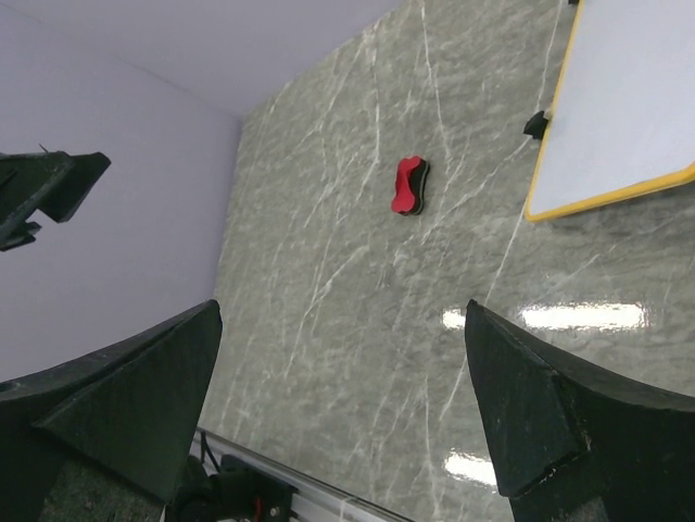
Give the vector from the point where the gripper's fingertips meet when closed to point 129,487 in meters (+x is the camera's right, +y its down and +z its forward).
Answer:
(-0.043, 0.031, -0.058)

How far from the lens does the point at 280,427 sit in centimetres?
64.2

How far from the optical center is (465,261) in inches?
18.43

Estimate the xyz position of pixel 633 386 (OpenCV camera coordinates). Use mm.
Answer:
(50, 23, 76)

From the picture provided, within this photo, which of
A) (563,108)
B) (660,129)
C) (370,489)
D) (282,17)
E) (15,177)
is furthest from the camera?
(282,17)

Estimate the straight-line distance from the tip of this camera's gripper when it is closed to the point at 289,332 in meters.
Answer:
0.55

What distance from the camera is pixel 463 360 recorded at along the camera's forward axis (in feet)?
1.45

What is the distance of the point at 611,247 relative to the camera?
0.36 meters

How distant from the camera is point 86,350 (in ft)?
2.54

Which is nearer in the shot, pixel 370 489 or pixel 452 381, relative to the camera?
pixel 452 381

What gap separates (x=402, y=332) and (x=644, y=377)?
0.25m

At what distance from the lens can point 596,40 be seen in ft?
1.14

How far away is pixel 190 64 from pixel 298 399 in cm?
70.2

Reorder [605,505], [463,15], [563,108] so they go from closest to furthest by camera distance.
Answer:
[605,505] < [563,108] < [463,15]

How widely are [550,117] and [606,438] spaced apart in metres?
0.40

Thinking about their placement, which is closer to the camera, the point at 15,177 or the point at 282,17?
the point at 15,177

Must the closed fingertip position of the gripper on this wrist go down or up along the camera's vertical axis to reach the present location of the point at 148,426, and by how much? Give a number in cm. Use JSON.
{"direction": "down", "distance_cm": 2.1}

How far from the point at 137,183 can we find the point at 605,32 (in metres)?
0.84

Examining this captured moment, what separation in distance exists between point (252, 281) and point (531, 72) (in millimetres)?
572

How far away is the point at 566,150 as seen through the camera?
1.150 ft

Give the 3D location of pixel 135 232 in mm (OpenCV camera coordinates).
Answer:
(-444, -54, 853)

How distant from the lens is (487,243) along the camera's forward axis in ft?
1.49

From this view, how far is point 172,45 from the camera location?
823 mm

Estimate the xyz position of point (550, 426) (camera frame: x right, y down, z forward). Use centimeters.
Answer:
(3.7, 3.2, 8.1)

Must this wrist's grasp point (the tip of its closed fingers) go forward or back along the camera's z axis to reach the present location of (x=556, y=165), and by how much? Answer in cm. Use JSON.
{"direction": "forward", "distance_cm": 21.2}
